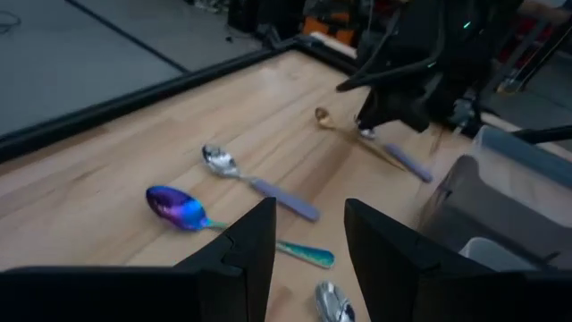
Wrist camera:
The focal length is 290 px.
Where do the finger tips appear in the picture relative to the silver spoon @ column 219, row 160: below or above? below
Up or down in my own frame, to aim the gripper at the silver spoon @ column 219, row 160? down
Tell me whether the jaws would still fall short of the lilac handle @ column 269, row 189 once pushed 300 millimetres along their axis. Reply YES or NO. NO
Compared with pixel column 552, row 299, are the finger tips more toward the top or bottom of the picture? top
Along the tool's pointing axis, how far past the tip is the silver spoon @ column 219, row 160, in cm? ~23.8 centimetres
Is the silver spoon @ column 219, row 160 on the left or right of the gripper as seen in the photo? left
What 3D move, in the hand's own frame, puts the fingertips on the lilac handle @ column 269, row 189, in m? 0.034 metres to the left; 0.095 metres down; 0.227 metres forward
